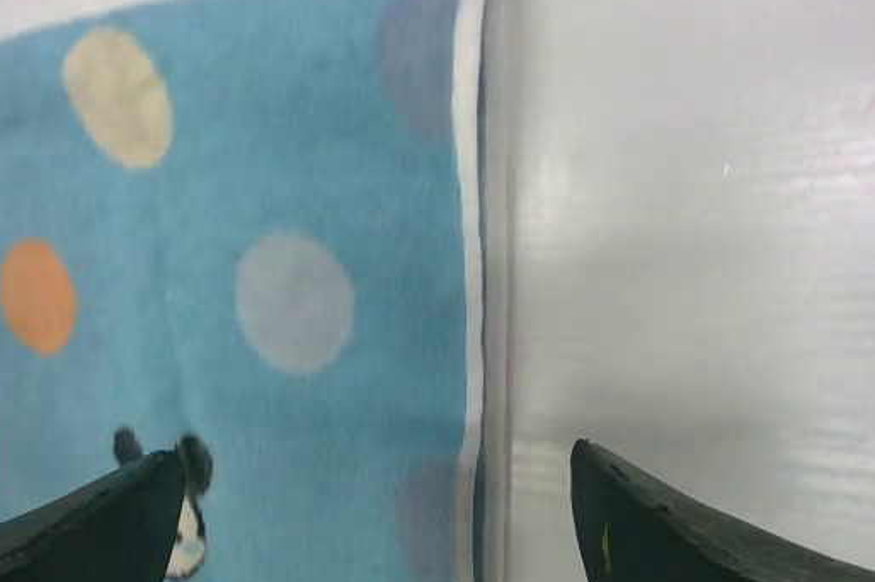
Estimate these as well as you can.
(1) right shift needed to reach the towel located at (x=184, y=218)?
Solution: no
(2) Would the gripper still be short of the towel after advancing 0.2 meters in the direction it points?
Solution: no
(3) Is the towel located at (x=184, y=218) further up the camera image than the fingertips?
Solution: yes
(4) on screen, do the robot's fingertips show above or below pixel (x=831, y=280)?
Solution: below
